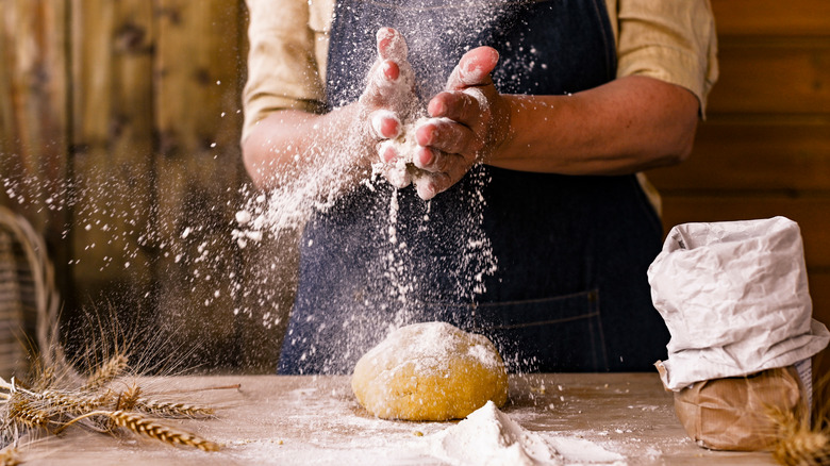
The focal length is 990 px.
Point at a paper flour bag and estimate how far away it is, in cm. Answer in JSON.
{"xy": [735, 328], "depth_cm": 83.7}
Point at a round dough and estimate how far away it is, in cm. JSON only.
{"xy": [430, 373], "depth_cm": 98.6}
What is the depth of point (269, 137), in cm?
125.6
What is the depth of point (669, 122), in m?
1.232
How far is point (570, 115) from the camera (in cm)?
116.6
